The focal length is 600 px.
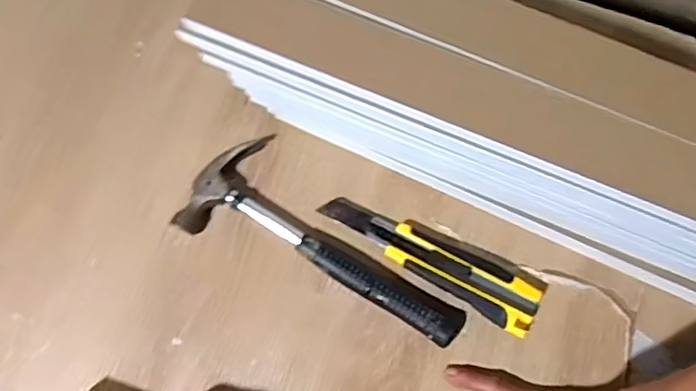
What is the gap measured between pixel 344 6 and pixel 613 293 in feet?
0.984

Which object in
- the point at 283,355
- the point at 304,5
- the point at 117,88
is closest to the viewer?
the point at 304,5

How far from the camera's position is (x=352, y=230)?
470 millimetres

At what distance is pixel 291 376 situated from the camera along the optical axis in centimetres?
44.6

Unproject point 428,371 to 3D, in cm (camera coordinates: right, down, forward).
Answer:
(6.1, 13.2, 45.0)

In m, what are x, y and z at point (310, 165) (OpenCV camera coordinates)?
(-0.031, -0.025, 0.493)

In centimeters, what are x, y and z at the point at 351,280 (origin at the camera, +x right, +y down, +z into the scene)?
(0.2, 6.5, 45.3)

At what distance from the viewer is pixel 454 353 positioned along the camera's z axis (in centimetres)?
45.5

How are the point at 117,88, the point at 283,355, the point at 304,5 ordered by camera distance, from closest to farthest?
1. the point at 304,5
2. the point at 283,355
3. the point at 117,88

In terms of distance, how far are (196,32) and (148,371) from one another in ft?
0.811

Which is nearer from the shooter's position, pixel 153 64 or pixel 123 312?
pixel 123 312

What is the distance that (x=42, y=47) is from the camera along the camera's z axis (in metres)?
0.500

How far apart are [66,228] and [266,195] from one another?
0.156 m

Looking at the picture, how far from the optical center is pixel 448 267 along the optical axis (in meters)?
0.461

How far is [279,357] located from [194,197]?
0.137 meters

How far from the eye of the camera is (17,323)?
0.452m

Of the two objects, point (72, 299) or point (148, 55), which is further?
point (148, 55)

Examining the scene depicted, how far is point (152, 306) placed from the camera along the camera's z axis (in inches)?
17.79

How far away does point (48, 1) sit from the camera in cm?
50.5

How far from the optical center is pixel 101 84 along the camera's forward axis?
496mm

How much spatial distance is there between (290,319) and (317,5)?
0.230 metres

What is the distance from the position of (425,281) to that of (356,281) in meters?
0.054

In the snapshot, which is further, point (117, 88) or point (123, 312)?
point (117, 88)
